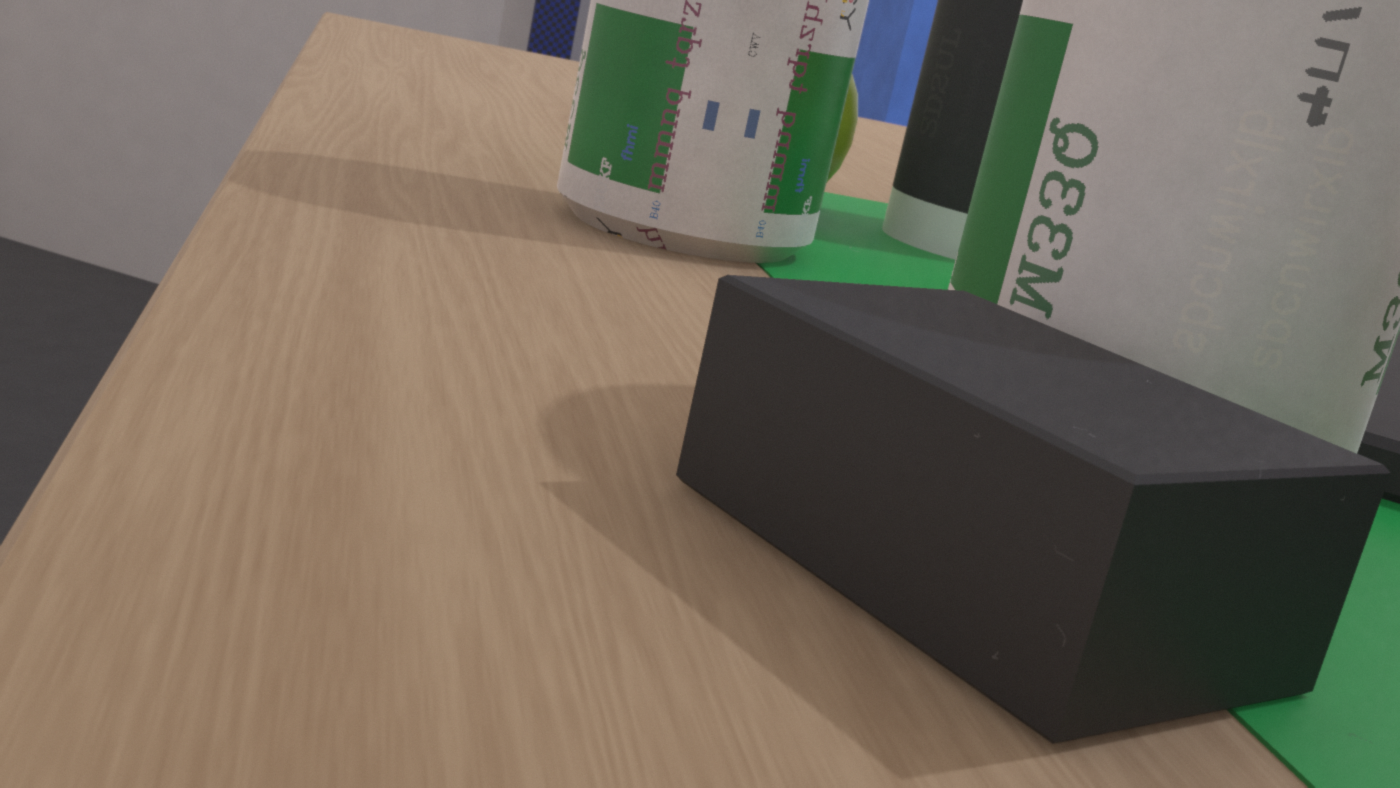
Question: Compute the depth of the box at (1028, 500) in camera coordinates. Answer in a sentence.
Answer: It's about 16.1 centimetres away.

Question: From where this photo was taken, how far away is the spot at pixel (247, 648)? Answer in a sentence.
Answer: It's roughly 14.4 centimetres from the lens.

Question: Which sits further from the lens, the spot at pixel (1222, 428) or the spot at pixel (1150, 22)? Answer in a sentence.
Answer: The spot at pixel (1150, 22) is the more distant one.

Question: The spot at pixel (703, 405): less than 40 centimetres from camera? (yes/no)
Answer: yes

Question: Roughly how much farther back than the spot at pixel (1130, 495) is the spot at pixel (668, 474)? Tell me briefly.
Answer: 6.9 centimetres more distance.

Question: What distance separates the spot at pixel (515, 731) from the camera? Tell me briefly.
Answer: Around 14.0 centimetres.

